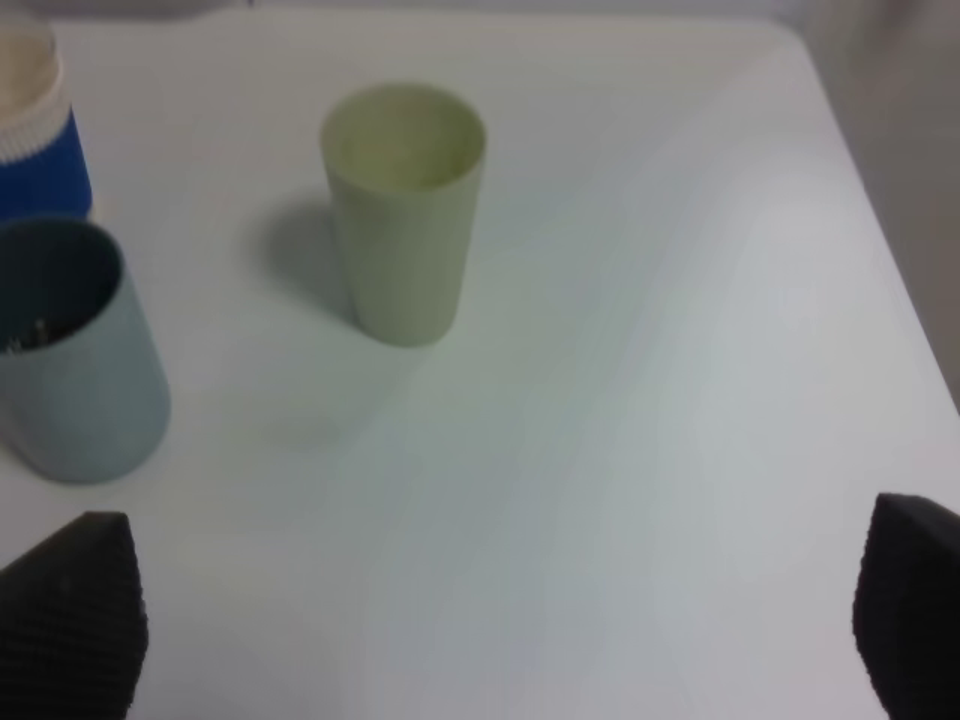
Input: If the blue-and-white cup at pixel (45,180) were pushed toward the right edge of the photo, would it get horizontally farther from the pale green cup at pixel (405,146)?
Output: No
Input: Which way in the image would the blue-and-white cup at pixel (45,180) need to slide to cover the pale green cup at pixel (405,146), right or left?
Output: Right
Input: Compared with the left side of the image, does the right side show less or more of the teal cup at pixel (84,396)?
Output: Less
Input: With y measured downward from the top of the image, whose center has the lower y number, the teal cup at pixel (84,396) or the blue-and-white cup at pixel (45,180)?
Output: The blue-and-white cup
